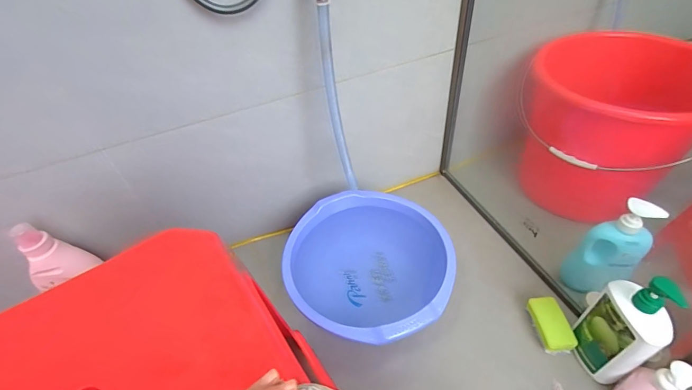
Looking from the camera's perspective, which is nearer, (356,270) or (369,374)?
(369,374)

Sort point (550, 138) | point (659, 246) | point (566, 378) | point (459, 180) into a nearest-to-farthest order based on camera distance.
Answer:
point (566, 378)
point (659, 246)
point (550, 138)
point (459, 180)

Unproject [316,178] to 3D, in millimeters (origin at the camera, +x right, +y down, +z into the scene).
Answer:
(-77, -42, 918)

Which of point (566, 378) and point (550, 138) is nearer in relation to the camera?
point (566, 378)

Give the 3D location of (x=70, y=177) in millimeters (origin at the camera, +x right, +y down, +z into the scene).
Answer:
(-517, -33, 666)

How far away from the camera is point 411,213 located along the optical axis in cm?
81.4

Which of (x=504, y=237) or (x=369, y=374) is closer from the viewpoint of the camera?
(x=369, y=374)

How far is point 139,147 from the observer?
693 millimetres

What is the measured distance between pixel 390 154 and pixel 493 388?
0.574m

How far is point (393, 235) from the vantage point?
2.775 feet

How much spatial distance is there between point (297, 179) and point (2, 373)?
664 millimetres

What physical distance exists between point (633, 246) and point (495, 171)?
1.435 feet

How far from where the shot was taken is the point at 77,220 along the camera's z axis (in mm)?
707

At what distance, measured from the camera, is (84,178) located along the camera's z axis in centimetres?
67.5

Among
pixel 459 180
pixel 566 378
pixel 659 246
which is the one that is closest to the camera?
pixel 566 378

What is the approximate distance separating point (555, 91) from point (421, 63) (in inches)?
13.03

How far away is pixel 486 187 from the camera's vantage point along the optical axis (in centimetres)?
103.0

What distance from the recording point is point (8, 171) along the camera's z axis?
69.3 centimetres

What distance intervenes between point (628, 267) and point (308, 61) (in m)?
0.756

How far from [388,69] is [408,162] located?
1.016ft

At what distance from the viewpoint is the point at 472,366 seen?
719mm

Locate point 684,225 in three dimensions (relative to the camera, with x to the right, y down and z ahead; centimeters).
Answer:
(69.4, 6.3, 72.5)

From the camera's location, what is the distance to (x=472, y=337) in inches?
29.67
